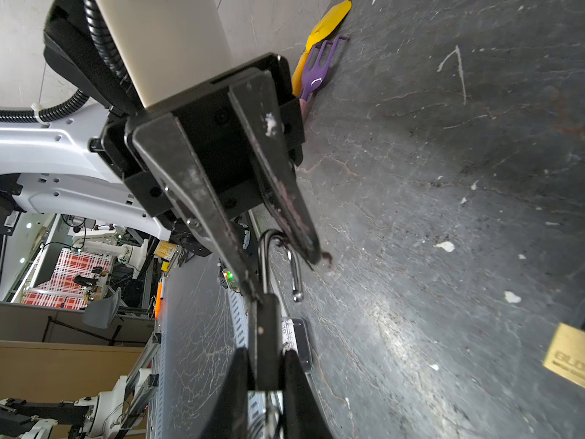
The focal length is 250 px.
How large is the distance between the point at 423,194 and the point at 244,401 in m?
0.239

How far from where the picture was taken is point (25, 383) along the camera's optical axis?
1566 mm

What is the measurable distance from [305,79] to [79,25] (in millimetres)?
376

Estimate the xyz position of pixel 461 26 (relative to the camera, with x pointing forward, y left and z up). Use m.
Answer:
(0.274, -0.171, 0.185)

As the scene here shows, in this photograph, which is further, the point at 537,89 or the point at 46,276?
the point at 46,276

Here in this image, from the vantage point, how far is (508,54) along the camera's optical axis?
0.765ft

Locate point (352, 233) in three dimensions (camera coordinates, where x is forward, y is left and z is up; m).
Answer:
(0.299, -0.068, -0.016)

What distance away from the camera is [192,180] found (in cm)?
8.7

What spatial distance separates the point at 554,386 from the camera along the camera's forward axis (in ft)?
0.530

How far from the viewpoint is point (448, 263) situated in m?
0.219

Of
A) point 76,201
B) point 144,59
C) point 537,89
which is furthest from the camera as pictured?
point 76,201

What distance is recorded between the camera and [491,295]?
193 mm

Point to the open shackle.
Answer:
(295, 277)

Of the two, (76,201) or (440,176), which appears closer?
(440,176)

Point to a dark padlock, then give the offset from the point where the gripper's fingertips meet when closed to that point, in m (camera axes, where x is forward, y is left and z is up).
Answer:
(264, 326), offset (-0.012, -0.002, 0.017)

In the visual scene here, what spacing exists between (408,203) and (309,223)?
206 millimetres

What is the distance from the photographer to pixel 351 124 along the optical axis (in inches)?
13.91

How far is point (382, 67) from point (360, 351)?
1.075ft

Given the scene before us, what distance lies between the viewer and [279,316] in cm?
8.5
